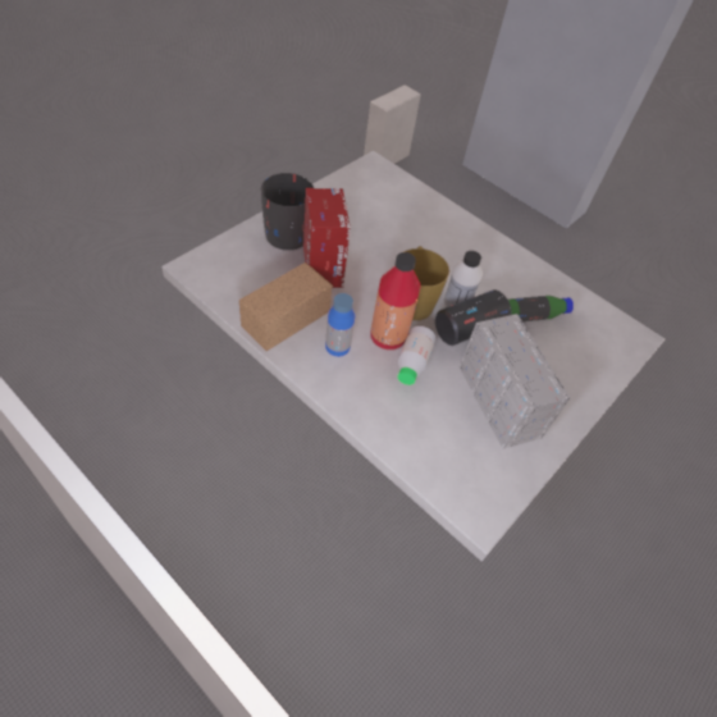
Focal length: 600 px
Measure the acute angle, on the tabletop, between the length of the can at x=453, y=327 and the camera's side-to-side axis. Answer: About 30 degrees.
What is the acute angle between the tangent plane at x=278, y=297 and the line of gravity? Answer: About 90 degrees.
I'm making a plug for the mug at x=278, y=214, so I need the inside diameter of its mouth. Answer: About 0.094 m.
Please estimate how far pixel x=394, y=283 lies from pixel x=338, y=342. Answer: About 0.138 m.
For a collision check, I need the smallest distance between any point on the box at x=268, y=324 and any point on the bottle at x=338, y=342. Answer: About 0.044 m.
